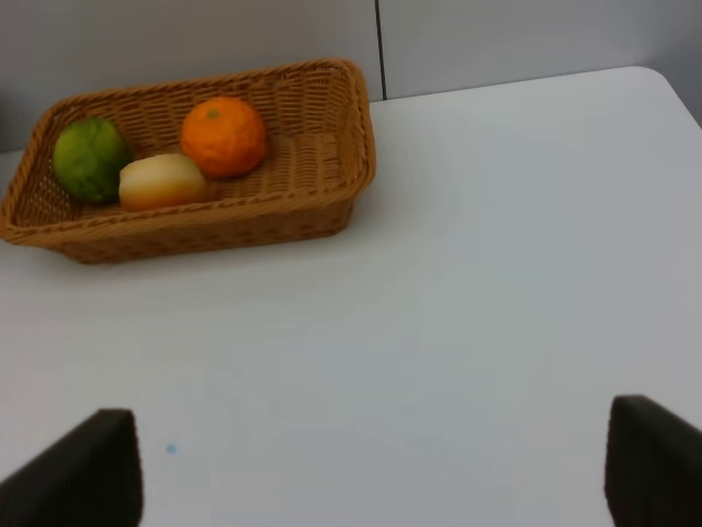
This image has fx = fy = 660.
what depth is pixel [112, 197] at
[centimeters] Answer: 57.3 centimeters or so.
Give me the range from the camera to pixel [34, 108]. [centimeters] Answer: Maybe 65.8 centimeters.
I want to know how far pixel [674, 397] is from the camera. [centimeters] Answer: Its depth is about 40.7 centimeters.
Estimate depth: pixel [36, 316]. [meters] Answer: Maybe 0.528 meters.
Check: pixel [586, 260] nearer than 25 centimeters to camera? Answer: no
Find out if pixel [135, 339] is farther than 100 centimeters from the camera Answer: no
